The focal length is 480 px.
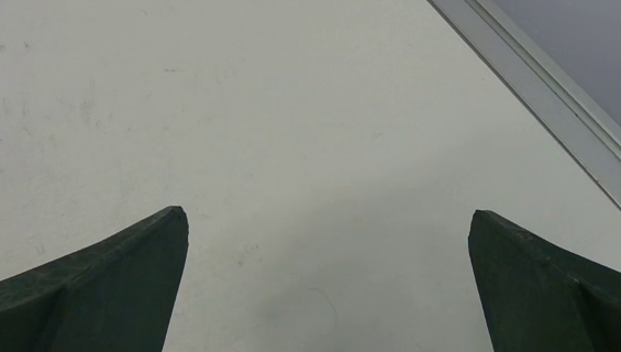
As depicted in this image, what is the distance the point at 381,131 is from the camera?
27.5cm

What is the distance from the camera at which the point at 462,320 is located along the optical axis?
21.9cm

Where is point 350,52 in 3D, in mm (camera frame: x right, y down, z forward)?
(26, -81, 308)

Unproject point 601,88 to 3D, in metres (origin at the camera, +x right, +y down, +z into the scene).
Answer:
(0.189, -0.056, 0.294)

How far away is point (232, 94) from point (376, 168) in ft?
0.333

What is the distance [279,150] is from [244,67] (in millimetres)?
69

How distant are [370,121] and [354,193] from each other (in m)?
0.049

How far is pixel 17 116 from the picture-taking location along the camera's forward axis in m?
0.296

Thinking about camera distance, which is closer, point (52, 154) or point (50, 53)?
point (52, 154)

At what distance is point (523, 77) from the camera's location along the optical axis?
29.4 centimetres

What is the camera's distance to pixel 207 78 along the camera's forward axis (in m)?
0.303

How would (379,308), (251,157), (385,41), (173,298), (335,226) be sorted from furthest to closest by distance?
(385,41) → (251,157) → (335,226) → (379,308) → (173,298)

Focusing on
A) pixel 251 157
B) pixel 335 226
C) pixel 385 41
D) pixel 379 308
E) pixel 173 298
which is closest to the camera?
pixel 173 298

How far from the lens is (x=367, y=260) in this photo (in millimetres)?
237

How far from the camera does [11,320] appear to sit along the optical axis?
7.1 cm

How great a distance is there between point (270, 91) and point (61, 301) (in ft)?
0.735

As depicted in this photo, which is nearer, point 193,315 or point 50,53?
point 193,315

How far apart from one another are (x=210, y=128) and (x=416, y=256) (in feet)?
0.454

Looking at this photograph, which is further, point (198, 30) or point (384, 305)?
point (198, 30)

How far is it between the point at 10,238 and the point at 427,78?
0.817ft

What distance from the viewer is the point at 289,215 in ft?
0.828

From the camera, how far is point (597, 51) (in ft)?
0.938

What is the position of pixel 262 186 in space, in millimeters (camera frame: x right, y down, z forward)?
(-26, 5, 262)
